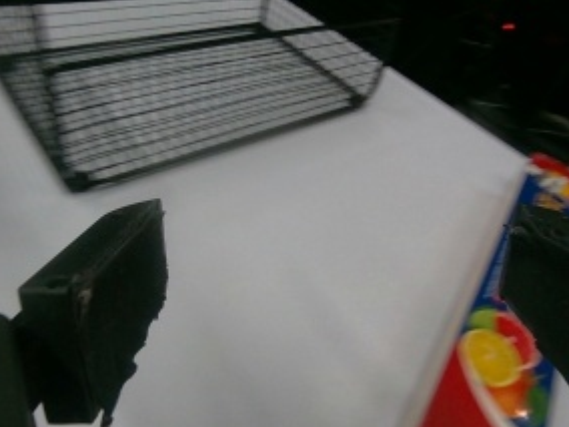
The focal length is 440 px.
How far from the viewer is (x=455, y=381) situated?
207 millimetres

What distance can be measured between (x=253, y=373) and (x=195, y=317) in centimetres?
4.9

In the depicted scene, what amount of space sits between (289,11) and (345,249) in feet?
1.431

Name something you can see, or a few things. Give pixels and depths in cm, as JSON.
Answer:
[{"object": "box", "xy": [493, 365], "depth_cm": 21.5}, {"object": "basket", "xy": [175, 77], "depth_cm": 44.2}]

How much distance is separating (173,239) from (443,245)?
0.210 m

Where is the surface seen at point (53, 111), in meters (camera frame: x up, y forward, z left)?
(0.061, 0.259, 0.138)

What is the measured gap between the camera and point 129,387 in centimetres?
22.9

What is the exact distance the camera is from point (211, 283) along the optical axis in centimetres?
28.3

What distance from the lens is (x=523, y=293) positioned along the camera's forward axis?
84 millimetres

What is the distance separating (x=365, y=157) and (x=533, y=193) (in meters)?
0.145

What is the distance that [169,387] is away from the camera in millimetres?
232

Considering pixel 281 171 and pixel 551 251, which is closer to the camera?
pixel 551 251

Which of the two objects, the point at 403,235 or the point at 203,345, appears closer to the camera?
the point at 203,345

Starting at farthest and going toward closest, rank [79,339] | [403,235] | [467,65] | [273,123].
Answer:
[467,65] > [273,123] > [403,235] > [79,339]

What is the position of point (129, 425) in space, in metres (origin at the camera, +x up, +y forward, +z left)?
(-0.105, 0.216, 0.076)

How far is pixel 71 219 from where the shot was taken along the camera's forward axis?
0.971 ft

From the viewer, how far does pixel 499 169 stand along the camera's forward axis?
445mm

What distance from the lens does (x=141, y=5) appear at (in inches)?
21.35
